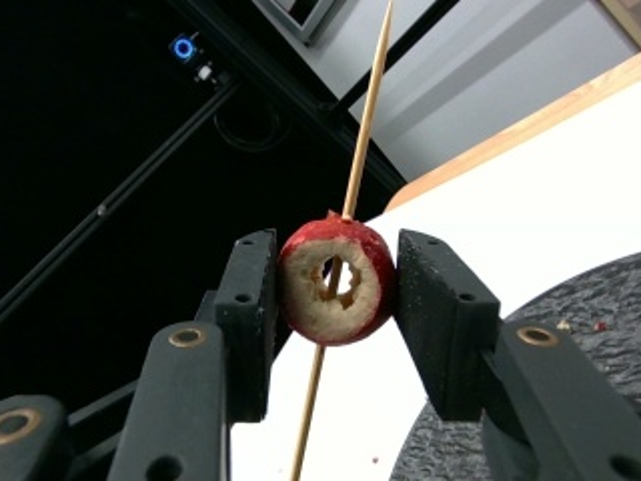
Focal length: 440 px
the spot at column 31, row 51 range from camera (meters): 1.198
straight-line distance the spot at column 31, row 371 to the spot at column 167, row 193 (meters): 0.609
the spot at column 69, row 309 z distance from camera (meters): 1.153
